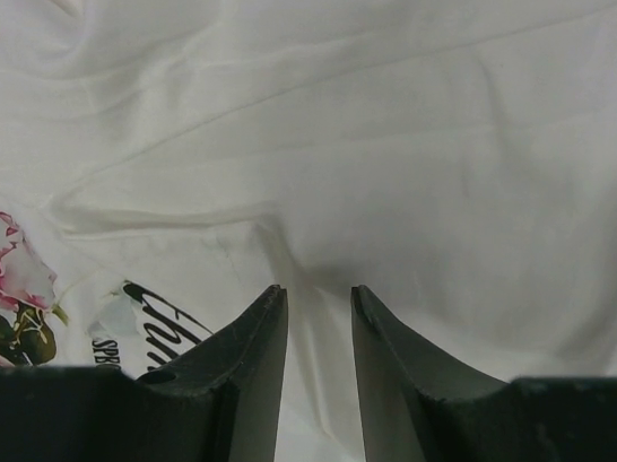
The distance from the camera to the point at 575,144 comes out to 5.1 in.
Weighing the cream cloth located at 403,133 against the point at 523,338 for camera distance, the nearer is the cream cloth located at 403,133.
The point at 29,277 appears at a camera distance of 7.5 in.
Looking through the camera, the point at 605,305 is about 5.9 in away.
